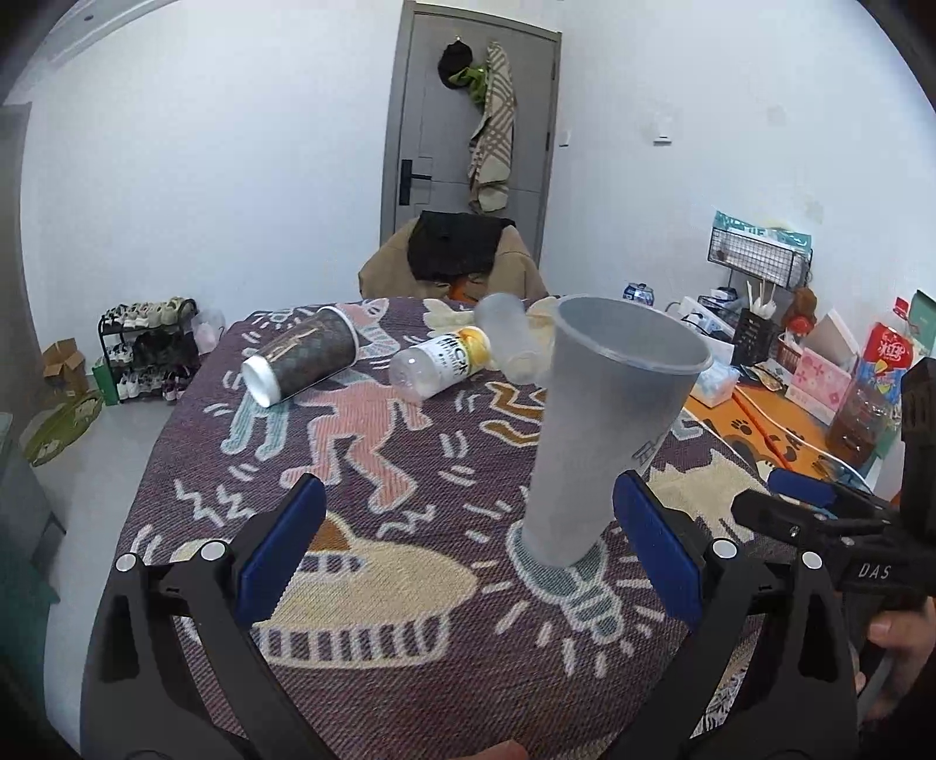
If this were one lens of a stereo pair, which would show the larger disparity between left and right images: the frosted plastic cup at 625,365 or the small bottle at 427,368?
the frosted plastic cup
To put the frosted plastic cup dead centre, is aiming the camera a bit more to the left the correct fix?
no
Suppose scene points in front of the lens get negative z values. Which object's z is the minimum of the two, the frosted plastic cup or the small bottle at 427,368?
the small bottle
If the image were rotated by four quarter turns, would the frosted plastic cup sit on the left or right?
right
